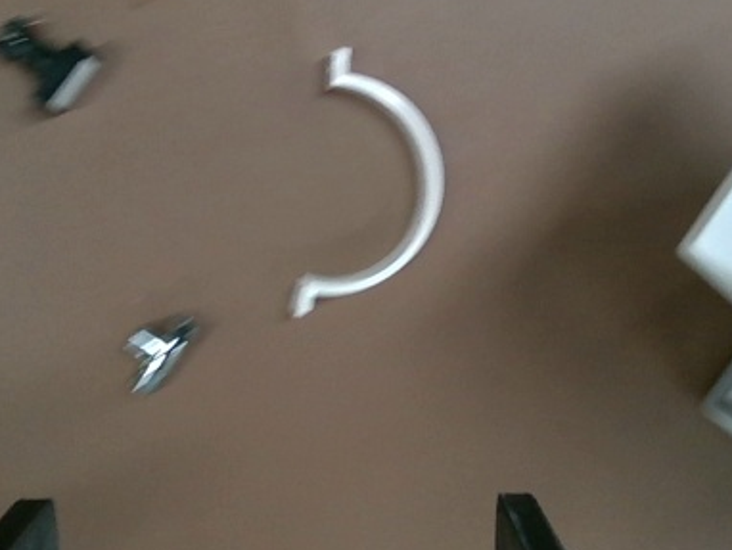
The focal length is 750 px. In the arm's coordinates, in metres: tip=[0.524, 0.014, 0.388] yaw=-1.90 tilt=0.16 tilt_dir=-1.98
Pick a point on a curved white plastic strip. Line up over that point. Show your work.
Curved white plastic strip: pixel (311, 290)
Spot straight below the gripper: (230, 265)
Error right in the picture ≈ 0.059 m
Error up in the picture ≈ -0.019 m
Picture right, in the arm's axes = (cos(yaw), sin(yaw)) = (cos(-1.90), sin(-1.90)) = (-0.323, -0.946)
Picture up, in the arm's axes = (-sin(yaw), cos(yaw)) = (0.946, -0.323)
Move = error right × picture right + error up × picture up = 0.059 × (-0.323, -0.946) + (-0.019) × (0.946, -0.323) = (-0.037, -0.050) m
Goal = tip + move = (0.524, 0.014) + (-0.037, -0.050) = (0.487, -0.036) m
Length of the move = √((-0.037)² + (-0.050)²) = 0.062 m
Lined up already (within 0.02 m)? 0.062 ≥ 0.02, so no
